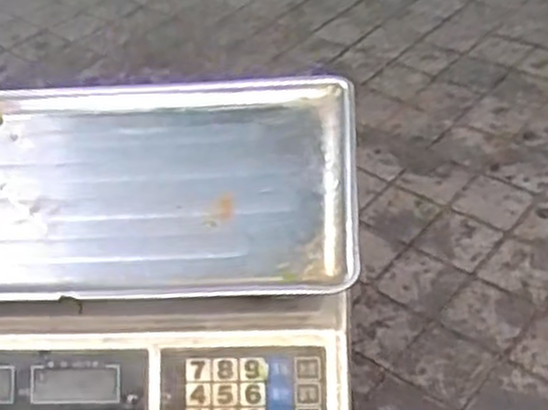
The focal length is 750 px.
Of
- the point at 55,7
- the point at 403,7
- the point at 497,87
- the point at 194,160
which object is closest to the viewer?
the point at 194,160

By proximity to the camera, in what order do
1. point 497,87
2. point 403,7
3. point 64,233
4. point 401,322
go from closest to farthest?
point 64,233 < point 401,322 < point 497,87 < point 403,7

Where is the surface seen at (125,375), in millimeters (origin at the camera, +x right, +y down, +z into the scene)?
(-96, 110, 481)

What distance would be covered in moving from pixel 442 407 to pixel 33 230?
0.579m

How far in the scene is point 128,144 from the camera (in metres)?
0.610

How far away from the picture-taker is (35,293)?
480mm

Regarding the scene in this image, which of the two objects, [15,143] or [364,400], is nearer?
[15,143]

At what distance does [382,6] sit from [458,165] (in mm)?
561

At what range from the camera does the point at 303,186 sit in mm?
541

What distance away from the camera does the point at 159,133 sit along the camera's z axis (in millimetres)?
614

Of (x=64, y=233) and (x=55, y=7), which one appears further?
(x=55, y=7)

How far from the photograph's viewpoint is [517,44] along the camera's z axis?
1.476 metres

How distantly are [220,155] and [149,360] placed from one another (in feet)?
0.575

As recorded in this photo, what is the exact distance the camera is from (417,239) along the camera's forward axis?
112.1 centimetres

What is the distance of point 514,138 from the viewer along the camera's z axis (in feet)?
4.130

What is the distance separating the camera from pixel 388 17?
160.4 cm

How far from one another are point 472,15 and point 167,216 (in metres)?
1.239

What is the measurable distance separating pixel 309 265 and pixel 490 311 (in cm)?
60.6

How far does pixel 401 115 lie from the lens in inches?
53.53

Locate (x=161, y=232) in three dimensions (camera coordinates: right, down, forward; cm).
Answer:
(-7.9, 2.0, 53.2)

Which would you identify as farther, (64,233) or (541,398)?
(541,398)

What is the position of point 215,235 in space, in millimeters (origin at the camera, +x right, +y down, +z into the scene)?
(-40, 21, 513)

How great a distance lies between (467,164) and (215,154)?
0.744 meters
